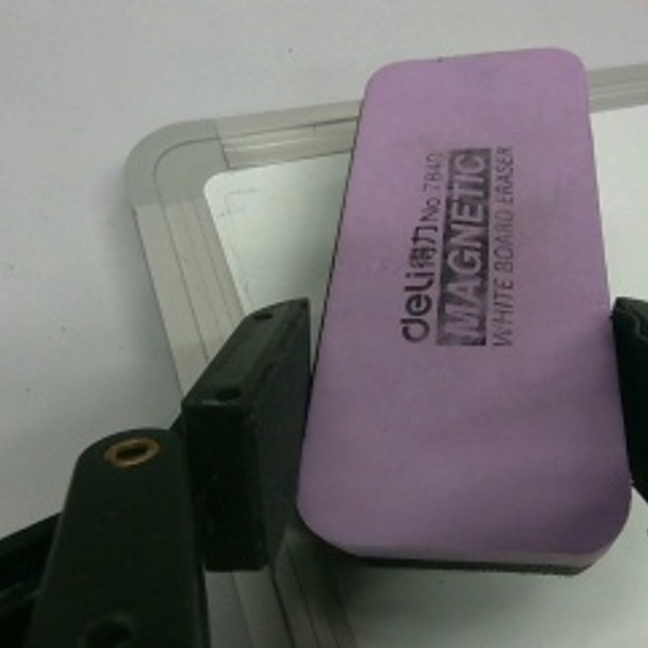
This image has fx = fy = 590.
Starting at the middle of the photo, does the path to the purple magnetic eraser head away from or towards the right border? towards
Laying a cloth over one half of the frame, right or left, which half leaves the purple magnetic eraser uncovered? left
